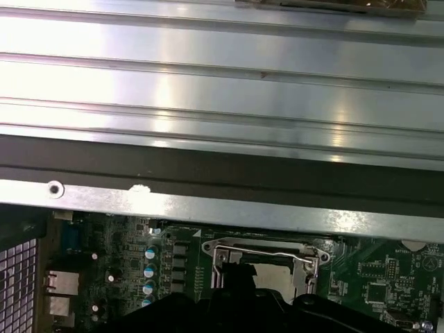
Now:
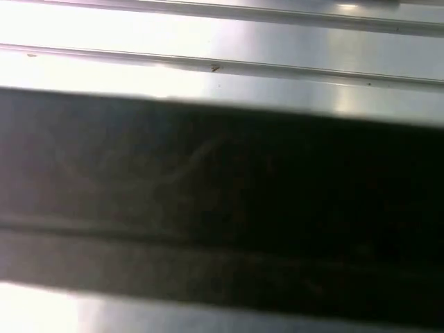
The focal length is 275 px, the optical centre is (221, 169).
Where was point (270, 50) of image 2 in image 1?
[302, 60]
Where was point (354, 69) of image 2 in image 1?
[369, 74]
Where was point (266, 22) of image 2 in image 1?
[299, 37]
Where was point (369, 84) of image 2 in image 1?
[380, 86]
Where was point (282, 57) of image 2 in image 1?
[312, 66]
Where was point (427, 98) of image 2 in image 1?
[424, 97]
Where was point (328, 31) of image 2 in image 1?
[348, 44]
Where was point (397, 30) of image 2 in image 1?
[404, 42]
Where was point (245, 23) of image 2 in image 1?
[282, 38]
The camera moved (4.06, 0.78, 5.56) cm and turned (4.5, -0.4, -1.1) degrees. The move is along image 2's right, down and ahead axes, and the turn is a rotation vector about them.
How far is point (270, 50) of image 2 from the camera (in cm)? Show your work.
In image 1: (302, 60)
Lens distortion: small
Without the rotation = (302, 60) rotated by (-4.5, 0.4, 1.1) degrees = (304, 86)
Disparity in y = 86 - 50 = 36 px
Pixels from centre = 86 - 169 = -83 px
Depth = (focal length · move down - pixels from centre · move ahead) / disparity = (275 · 0.78 - (-83) · 5.56) / 36 = (214.5 - (-461.48)) / 36 = 675.98 / 36 = 18.8 cm
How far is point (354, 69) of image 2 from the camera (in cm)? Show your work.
In image 1: (369, 74)
Lens distortion: small
Without the rotation = (369, 74) rotated by (-4.5, 0.4, 1.1) degrees = (370, 100)
Disparity in y = 100 - 69 = 31 px
Pixels from centre = 100 - 169 = -69 px
Depth = (focal length · move down - pixels from centre · move ahead) / disparity = (275 · 0.78 - (-69) · 5.56) / 31 = (214.5 - (-383.64)) / 31 = 598.14 / 31 = 19.3 cm
